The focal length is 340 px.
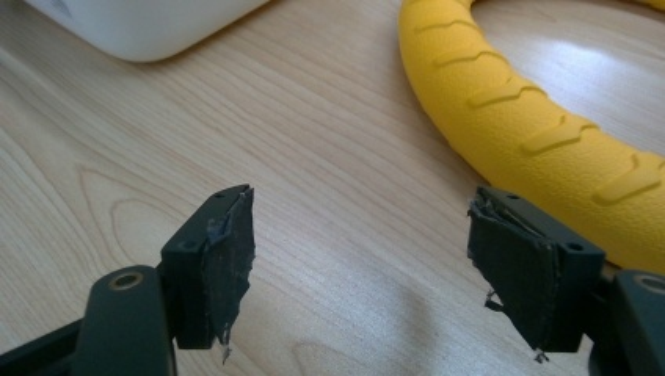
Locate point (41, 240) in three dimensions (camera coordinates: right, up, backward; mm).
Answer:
(-119, -22, -138)

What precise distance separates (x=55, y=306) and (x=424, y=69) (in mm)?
180

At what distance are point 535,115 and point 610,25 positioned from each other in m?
0.188

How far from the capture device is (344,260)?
0.452 feet

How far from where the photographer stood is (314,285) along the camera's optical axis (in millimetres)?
132

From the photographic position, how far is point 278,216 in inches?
5.82

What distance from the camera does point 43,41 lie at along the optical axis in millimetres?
212

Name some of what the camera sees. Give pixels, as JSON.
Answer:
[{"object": "ring", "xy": [534, 118]}]

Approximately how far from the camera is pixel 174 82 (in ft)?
0.636

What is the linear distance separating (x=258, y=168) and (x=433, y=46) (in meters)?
0.101

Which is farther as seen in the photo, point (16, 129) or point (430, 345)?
point (16, 129)

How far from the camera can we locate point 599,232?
12.0 centimetres

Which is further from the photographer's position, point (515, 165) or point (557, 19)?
point (557, 19)

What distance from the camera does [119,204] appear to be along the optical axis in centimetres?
14.9

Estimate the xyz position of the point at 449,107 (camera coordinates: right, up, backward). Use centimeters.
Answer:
(5.2, 3.5, -15.0)

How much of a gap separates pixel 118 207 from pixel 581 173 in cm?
18.5

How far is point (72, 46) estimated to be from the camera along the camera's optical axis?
8.28 inches

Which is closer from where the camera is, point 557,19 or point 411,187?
point 411,187
